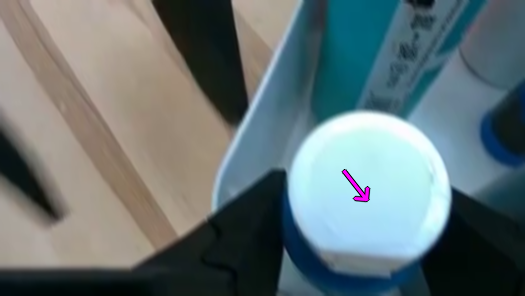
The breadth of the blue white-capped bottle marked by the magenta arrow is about 1 inch.
